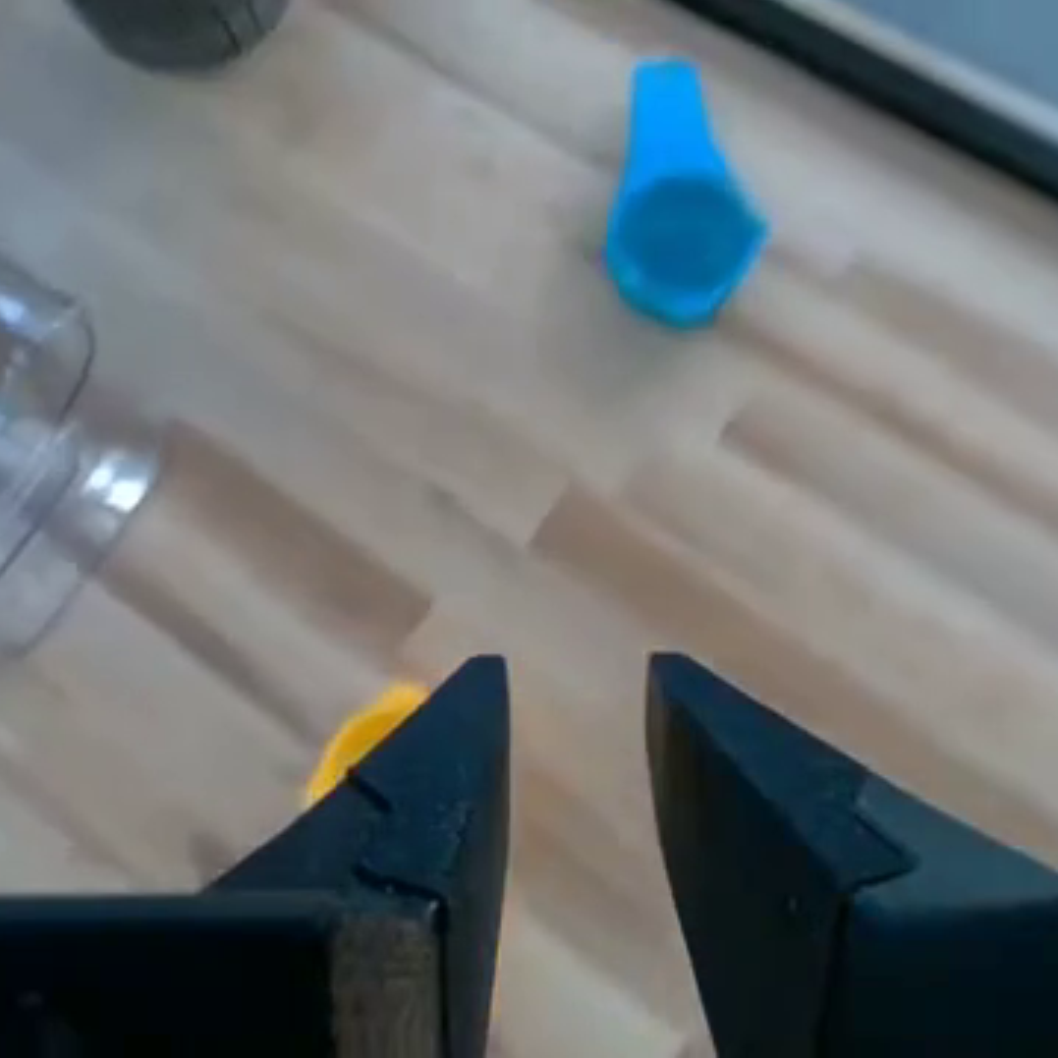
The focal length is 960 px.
Q: What's the camera depth reading for the light blue cup?
A: ~17.4 in
Q: Would a 1 in slot accommodate the light blue cup widthwise?
A: No
